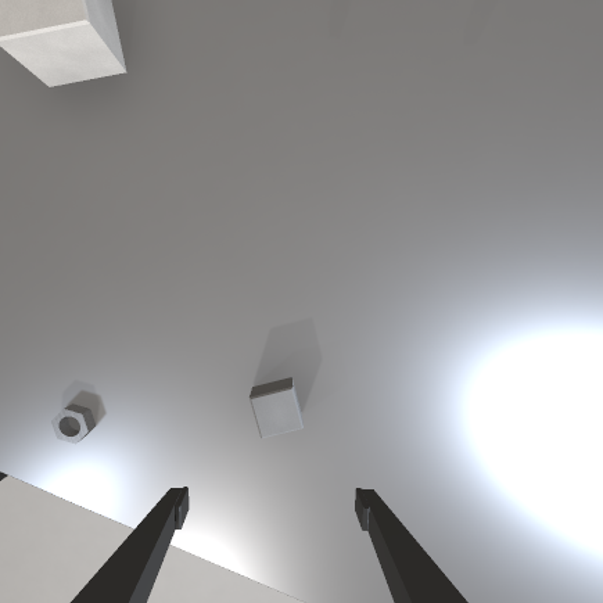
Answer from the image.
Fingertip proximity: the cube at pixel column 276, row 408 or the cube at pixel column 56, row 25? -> cube at pixel column 276, row 408
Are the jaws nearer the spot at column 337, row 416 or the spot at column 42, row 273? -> spot at column 337, row 416
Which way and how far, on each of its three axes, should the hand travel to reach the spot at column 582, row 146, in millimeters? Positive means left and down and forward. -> [-217, -184, +145]
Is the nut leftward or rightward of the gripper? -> left
